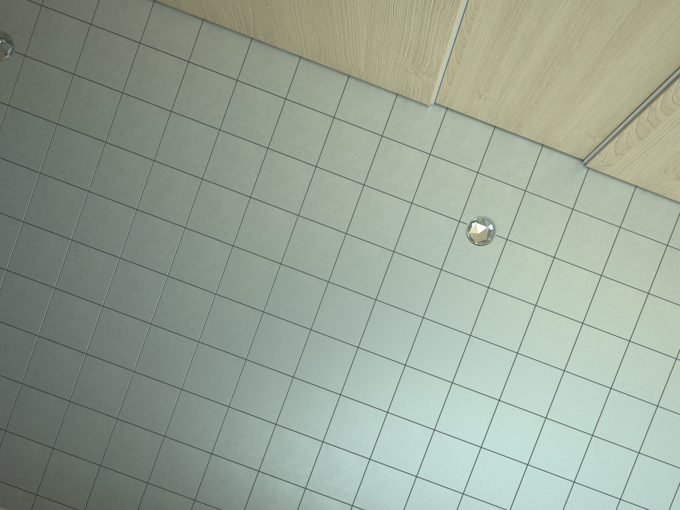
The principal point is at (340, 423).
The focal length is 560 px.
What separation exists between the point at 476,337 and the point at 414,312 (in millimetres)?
425

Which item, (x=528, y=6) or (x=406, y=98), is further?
(x=406, y=98)

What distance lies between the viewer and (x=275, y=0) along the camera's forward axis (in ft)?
10.1

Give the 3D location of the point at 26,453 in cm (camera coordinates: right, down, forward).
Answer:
(-202, 19, 363)

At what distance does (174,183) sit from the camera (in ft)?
11.7

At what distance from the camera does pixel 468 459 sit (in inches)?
143

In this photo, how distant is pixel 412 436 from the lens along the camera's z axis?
11.9ft

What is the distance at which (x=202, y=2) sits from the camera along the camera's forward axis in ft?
10.9

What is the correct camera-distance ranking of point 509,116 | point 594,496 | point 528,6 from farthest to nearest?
point 594,496 > point 509,116 > point 528,6

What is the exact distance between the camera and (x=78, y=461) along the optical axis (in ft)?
11.9

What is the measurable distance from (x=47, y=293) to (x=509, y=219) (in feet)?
9.73

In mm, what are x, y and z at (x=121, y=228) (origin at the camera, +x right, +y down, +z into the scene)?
(-1380, -1239, 3570)

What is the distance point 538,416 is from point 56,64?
12.3 feet

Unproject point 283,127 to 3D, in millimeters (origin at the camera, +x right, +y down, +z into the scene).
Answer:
(-353, -1864, 3544)

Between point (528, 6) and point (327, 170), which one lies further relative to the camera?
point (327, 170)

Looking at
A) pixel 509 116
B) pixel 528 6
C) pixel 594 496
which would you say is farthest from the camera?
pixel 594 496

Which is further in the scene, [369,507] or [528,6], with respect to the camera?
[369,507]

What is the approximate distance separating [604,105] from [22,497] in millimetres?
4119

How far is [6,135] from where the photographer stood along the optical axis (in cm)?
354

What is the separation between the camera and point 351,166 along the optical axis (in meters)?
3.55

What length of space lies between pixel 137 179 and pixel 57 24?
41.8 inches

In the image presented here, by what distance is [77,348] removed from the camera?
3.60 m

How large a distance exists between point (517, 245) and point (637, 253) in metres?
0.77
